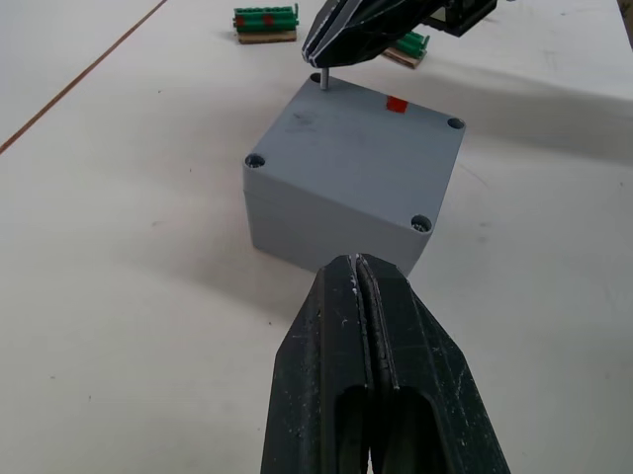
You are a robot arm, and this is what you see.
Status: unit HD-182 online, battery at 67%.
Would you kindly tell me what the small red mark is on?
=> The red mark is on the top of the grey box.
I need to know if the thin metal screw seen at (323, 81) is closer than 44 centimetres to the camera. Return a boolean.
=> True
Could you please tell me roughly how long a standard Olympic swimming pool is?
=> 50 metres
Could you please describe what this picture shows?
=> A grey box with holes at its corners sits on a pale surface, with a dark gripper in the foreground, another dark gripper tip above the box by a thin metal piece, and small green objects with wood-coloured bases behind.
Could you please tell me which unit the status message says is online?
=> HD-182
